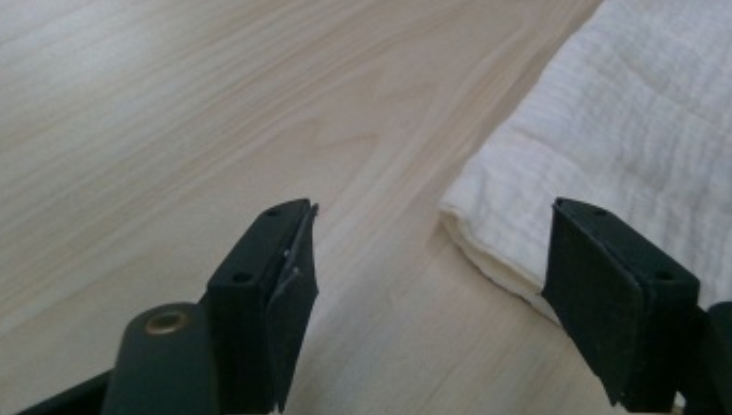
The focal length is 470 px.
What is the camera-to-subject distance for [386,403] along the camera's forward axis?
132mm

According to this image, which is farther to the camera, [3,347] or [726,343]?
[3,347]

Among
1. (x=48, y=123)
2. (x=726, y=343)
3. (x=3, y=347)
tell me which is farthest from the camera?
(x=48, y=123)

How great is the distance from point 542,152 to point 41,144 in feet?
0.599

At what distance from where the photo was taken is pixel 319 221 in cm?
16.0

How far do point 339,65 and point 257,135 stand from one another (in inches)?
2.04

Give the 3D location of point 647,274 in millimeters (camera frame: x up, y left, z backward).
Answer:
(-10, -44, -70)

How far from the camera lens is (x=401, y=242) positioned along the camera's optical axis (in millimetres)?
159

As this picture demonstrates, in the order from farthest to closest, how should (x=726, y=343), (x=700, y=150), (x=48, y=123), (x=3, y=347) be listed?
1. (x=700, y=150)
2. (x=48, y=123)
3. (x=3, y=347)
4. (x=726, y=343)

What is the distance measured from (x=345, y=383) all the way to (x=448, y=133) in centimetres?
10.4

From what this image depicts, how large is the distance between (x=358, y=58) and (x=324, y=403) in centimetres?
14.2

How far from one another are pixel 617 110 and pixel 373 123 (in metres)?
0.110

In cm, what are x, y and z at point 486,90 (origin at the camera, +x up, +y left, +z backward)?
(5.2, -5.4, -20.3)

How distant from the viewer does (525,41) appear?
0.739ft

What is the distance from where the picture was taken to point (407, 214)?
16.5cm

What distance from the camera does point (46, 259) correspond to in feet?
0.467

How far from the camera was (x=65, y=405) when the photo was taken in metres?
0.063

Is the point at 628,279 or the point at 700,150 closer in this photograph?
the point at 628,279

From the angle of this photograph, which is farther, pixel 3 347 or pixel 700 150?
pixel 700 150

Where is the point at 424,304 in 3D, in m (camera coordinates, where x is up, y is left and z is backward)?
(-0.031, -0.019, -0.148)

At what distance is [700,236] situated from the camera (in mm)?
174

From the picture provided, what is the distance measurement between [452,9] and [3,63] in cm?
19.3

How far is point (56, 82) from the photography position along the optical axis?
7.01 inches
